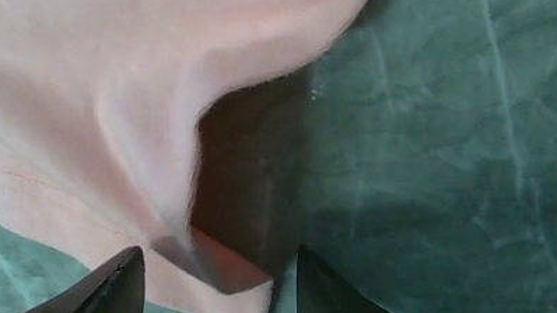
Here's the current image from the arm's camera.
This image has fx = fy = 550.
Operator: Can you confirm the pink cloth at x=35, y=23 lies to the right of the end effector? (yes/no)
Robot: No
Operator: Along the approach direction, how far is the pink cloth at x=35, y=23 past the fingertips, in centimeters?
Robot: Around 5.8 cm
